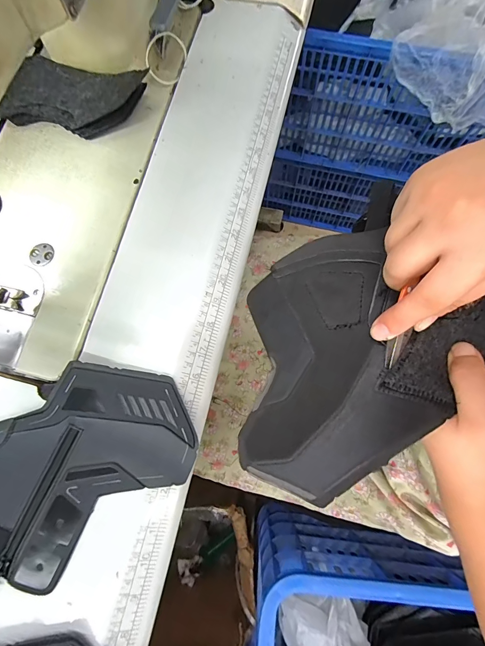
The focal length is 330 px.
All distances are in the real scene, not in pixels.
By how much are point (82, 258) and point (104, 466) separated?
196mm

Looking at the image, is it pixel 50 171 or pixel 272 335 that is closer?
pixel 272 335

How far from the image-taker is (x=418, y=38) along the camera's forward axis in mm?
546

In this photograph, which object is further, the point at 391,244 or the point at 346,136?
the point at 346,136

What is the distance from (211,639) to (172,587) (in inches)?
8.06

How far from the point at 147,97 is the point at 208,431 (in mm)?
418

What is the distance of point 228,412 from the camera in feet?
1.530

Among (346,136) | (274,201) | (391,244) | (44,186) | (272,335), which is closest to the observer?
(391,244)

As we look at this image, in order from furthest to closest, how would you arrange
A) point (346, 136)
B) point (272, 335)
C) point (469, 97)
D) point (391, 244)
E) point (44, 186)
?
1. point (346, 136)
2. point (469, 97)
3. point (44, 186)
4. point (272, 335)
5. point (391, 244)

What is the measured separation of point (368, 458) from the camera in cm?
20.9

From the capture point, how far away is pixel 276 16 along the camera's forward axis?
38.8 centimetres

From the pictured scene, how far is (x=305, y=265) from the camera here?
0.898 feet

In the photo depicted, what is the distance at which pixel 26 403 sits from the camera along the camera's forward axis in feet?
0.953

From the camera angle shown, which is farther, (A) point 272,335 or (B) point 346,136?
(B) point 346,136

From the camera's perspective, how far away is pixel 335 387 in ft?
0.753

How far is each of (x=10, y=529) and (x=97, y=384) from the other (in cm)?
12.9

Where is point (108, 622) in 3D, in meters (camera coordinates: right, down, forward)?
(-0.105, 0.234, 0.253)

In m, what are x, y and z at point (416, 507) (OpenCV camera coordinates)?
(0.193, 0.205, 0.366)

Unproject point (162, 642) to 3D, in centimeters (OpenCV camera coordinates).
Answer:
(-14.5, 57.8, 59.0)

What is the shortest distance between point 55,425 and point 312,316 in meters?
0.238

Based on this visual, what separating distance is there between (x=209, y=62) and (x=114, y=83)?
0.113m

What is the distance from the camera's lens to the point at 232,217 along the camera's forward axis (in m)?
0.337

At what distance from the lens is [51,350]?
300 millimetres
